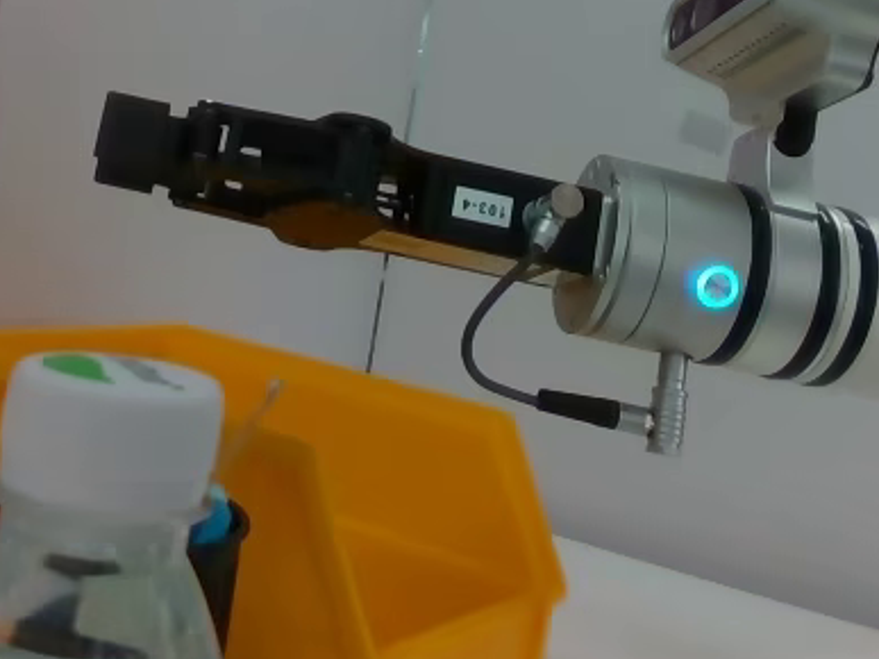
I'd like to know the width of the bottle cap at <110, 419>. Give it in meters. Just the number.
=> 0.031
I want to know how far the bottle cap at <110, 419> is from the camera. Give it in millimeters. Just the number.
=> 196
